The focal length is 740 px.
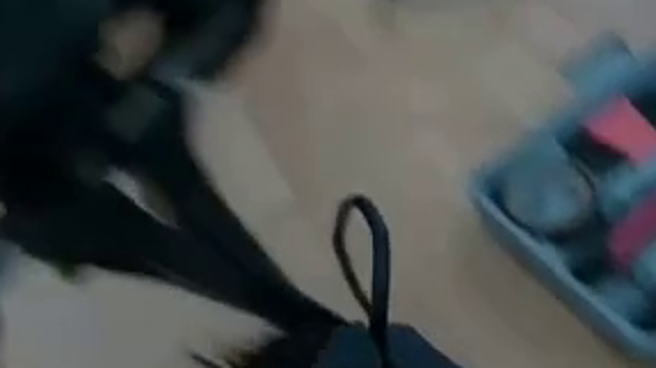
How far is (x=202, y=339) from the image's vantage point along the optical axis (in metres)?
0.358

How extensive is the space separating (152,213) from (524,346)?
177 millimetres

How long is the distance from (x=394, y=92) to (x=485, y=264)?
13.1 centimetres

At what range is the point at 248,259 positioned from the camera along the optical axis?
9.48 inches

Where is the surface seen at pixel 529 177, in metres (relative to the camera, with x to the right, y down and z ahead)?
(0.096, -0.003, 0.363)

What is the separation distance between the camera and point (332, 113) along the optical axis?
1.451ft

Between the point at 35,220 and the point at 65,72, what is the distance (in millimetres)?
48

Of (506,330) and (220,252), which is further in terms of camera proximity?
(506,330)

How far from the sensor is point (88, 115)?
229mm

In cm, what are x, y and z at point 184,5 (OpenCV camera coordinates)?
(-4.7, -5.8, 24.5)

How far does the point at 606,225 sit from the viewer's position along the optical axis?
339 mm

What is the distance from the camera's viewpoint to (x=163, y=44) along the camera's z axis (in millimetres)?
248

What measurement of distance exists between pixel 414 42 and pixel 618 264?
0.203 metres

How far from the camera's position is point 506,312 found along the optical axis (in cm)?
33.9

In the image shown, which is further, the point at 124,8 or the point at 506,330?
the point at 506,330

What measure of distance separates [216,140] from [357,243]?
12.0 cm

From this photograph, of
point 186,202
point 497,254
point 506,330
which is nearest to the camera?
point 186,202

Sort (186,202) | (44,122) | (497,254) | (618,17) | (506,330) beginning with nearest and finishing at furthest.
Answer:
(44,122) < (186,202) < (506,330) < (497,254) < (618,17)

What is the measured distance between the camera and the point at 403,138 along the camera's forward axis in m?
0.419

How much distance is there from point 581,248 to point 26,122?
239mm

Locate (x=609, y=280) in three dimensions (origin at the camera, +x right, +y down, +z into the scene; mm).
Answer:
(122, 42, 326)

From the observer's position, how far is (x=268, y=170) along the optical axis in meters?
0.423
